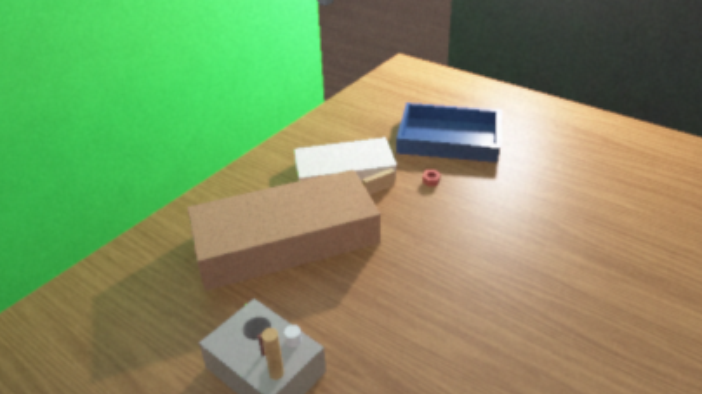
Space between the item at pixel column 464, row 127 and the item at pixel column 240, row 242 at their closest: 13.3cm
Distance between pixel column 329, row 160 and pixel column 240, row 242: 23.3cm
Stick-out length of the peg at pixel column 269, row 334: 6.0cm
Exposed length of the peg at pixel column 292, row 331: 1.6cm
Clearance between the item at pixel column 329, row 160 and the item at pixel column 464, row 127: 1.7cm
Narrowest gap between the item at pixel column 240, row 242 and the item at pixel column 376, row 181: 1.5cm
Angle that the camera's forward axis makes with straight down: 51°
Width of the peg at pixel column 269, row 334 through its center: 1.5cm
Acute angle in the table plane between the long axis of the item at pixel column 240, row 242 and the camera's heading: 73°
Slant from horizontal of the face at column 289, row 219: 0°
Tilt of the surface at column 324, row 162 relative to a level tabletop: 0°
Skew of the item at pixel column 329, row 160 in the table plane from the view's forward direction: 82°
